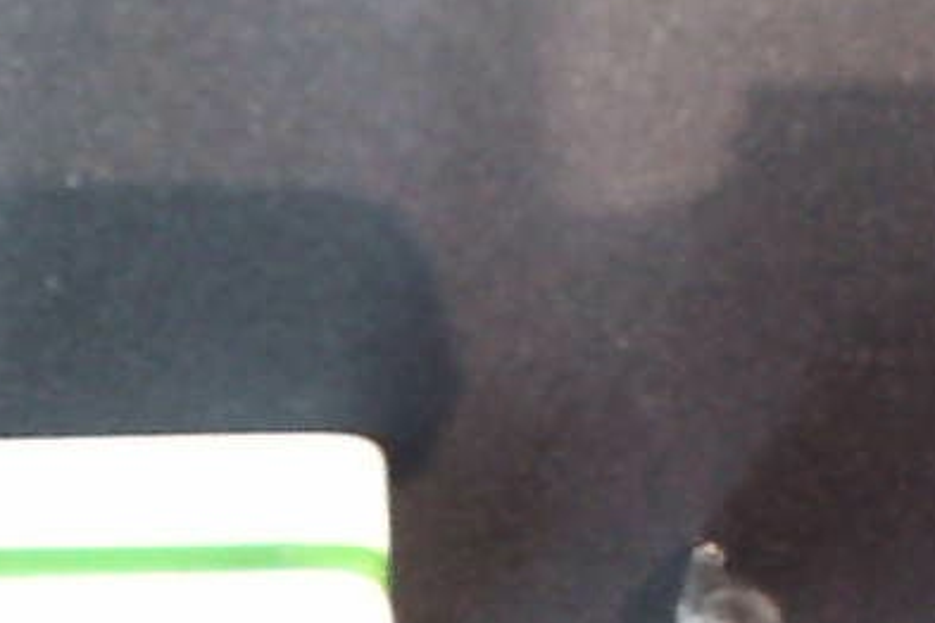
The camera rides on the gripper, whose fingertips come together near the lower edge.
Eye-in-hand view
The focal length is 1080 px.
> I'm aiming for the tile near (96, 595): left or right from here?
Should be left.
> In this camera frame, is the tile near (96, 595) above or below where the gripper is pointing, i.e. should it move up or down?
Up in the wrist-cam view.
